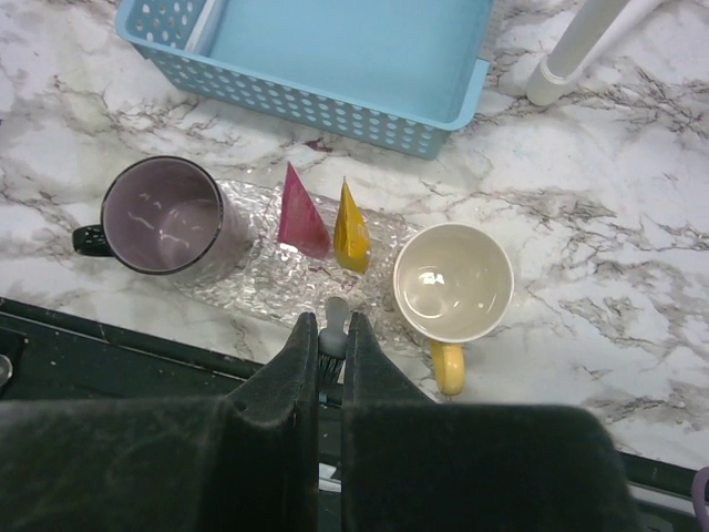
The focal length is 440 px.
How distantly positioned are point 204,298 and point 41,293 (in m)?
0.152

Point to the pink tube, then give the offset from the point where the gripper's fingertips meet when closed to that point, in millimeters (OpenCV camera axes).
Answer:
(299, 211), offset (-31, -56, 123)

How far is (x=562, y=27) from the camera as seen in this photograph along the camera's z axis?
432 millimetres

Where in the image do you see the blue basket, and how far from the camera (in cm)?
(332,55), 42.6 cm

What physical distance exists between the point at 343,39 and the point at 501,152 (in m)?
0.191

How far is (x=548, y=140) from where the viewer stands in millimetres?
414

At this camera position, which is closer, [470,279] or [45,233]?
[470,279]

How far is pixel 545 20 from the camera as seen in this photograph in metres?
0.434

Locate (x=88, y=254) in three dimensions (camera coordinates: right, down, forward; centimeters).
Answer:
(-20.9, -1.1, 33.2)

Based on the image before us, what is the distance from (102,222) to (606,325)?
424 millimetres

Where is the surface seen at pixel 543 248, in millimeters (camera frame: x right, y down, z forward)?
(171, -19, 398)

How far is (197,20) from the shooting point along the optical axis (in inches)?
16.82

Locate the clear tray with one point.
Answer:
(257, 290)

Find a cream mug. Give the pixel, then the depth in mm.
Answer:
(454, 283), 378 mm

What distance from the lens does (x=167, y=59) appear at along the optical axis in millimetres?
362

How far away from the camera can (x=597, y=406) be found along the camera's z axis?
37.7cm

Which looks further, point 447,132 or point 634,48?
point 634,48

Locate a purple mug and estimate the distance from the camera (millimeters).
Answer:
[164,213], 382 millimeters

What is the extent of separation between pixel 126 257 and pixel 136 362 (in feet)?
0.402

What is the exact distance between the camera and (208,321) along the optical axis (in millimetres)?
390

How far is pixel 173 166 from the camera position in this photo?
325 millimetres

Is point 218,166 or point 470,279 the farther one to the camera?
point 218,166
